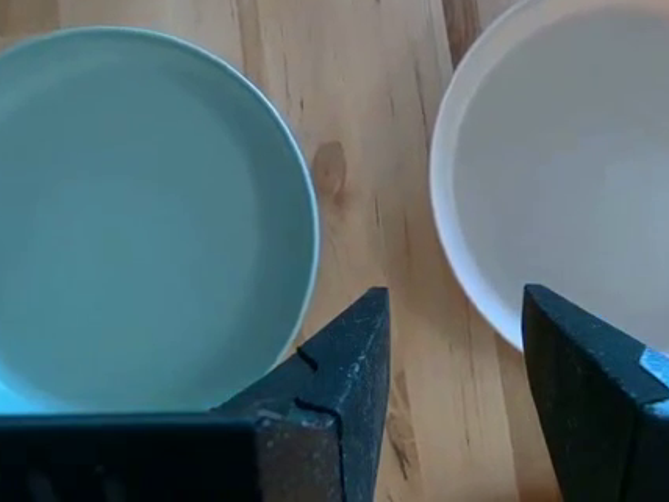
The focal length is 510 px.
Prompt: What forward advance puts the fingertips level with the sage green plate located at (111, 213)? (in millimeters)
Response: 126

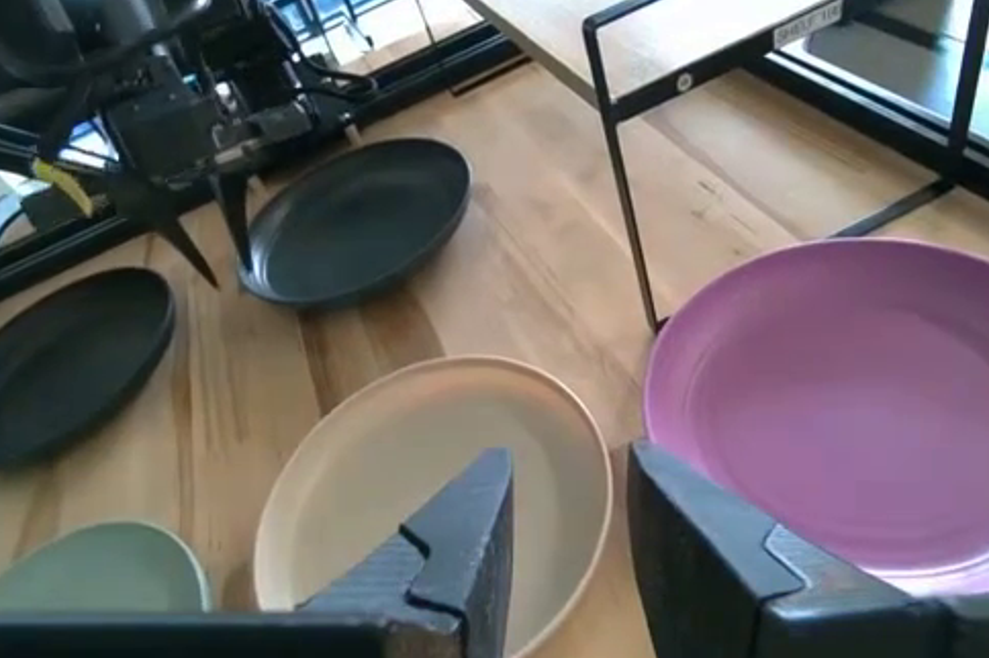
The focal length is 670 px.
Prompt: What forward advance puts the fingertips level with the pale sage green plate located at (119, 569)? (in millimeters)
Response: 212

